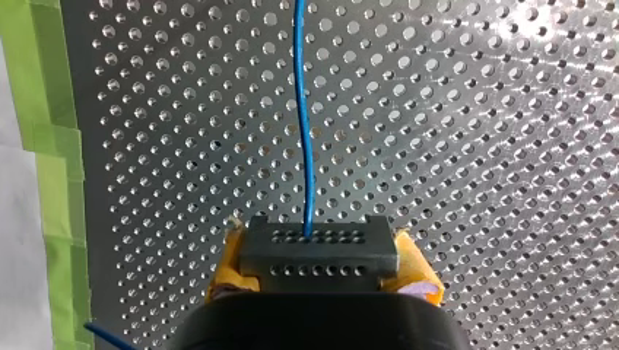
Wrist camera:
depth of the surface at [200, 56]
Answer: About 33.3 centimetres.
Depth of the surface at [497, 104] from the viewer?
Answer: Its depth is about 33.0 centimetres.
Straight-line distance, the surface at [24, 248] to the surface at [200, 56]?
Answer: Straight line: 25.8 centimetres.
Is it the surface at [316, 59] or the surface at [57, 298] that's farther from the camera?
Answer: The surface at [57, 298] sits farther back.
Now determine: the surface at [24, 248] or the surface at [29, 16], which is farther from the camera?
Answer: Probably the surface at [24, 248].
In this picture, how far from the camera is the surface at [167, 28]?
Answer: I'd say 32.3 centimetres.
